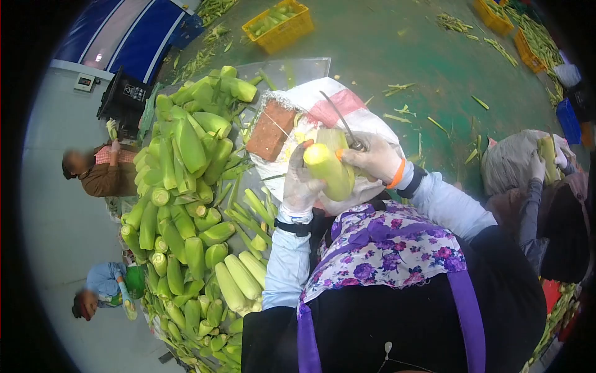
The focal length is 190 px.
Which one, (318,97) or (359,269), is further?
(318,97)

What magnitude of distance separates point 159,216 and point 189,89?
1.844ft

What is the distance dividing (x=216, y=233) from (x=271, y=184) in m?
0.30

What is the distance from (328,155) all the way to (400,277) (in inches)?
8.09

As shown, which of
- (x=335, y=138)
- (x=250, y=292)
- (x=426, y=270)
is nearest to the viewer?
(x=426, y=270)

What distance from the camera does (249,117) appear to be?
67.8cm

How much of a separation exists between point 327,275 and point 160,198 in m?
0.67

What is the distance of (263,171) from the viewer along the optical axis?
2.023ft

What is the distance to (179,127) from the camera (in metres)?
0.49

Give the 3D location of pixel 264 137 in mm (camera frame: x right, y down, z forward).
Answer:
(-164, -176, 596)

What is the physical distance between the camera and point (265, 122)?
1.964 feet

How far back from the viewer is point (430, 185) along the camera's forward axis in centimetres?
30.2

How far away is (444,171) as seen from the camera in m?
1.26

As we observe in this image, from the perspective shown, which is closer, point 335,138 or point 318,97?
point 335,138

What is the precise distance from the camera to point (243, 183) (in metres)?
0.68

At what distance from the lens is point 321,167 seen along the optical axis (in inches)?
11.75

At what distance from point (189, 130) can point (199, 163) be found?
120 mm

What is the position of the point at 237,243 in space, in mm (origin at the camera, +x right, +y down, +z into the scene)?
(-299, 201, 683)

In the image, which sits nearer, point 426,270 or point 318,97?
point 426,270

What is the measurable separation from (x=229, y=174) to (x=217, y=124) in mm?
194

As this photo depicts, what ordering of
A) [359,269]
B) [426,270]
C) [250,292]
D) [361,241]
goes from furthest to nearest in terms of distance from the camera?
[250,292] > [361,241] > [359,269] > [426,270]

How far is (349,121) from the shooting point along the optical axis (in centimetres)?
65.0

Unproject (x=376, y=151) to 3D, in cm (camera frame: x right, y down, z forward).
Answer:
(10.5, -6.8, 30.7)
